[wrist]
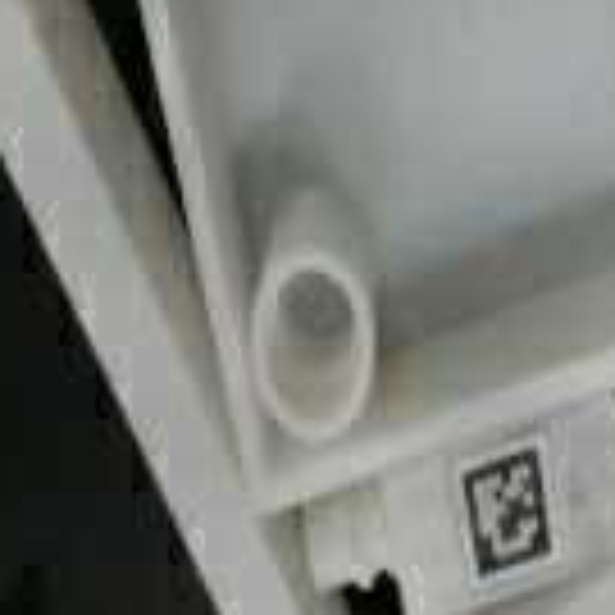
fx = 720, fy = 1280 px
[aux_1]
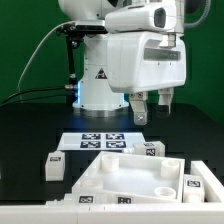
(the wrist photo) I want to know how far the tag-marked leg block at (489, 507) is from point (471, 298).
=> 3.5 centimetres
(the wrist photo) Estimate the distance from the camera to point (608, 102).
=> 19.3 centimetres
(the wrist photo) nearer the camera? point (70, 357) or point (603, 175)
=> point (603, 175)
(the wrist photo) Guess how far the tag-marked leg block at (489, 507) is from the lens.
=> 20.0 centimetres
